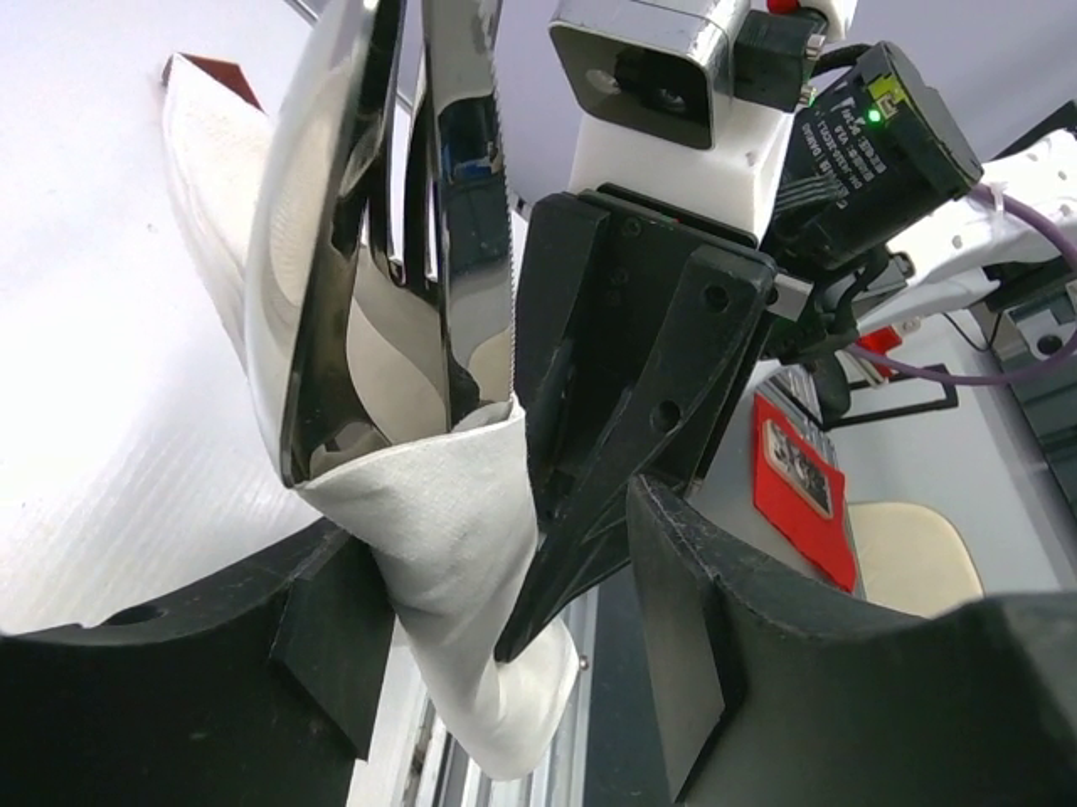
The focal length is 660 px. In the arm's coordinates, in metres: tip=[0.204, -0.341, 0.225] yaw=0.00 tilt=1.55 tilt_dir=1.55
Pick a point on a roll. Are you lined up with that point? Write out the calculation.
Roll: at (455, 555)
Going straight down, the gripper lands at: (187, 682)
Offset right in the image ≈ -0.024 m (as if seen from straight overhead; perspective puts the point's pixel right of the landing spot)
Offset up in the image ≈ -0.030 m (as if seen from straight overhead; perspective puts the point's pixel above the landing spot)
Image right, in the arm's axes = (cos(yaw), sin(yaw)) = (cos(0.00), sin(0.00)) = (1.000, 0.000)
Image up, in the arm's axes = (-sin(yaw), cos(yaw)) = (0.000, 1.000)
Move = offset right × image right + offset up × image up = -0.024 × (1.000, 0.000) + (-0.030) × (0.000, 1.000) = (-0.024, -0.030) m
Goal = tip + move = (0.204, -0.341) + (-0.024, -0.030) = (0.180, -0.371) m
Distance to move = √((-0.024)² + (-0.030)²) = 0.038 m
Lined up (within 0.02 m)? 0.038 ≥ 0.02, so no
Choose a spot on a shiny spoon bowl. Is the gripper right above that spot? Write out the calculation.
Shiny spoon bowl: at (322, 251)
Going straight down, the gripper lands at: (187, 682)
Offset right in the image ≈ -0.067 m (as if seen from straight overhead; perspective puts the point's pixel right of the landing spot)
Offset up in the image ≈ -0.013 m (as if seen from straight overhead; perspective puts the point's pixel above the landing spot)
Image right, in the arm's axes = (cos(yaw), sin(yaw)) = (cos(0.00), sin(0.00)) = (1.000, 0.000)
Image up, in the arm's axes = (-sin(yaw), cos(yaw)) = (0.000, 1.000)
Move = offset right × image right + offset up × image up = -0.067 × (1.000, 0.000) + (-0.013) × (0.000, 1.000) = (-0.067, -0.013) m
Goal = tip + move = (0.204, -0.341) + (-0.067, -0.013) = (0.137, -0.354) m
Distance to move = √((-0.067)² + (-0.013)²) = 0.068 m
Lined up (within 0.02 m)? 0.068 ≥ 0.02, so no
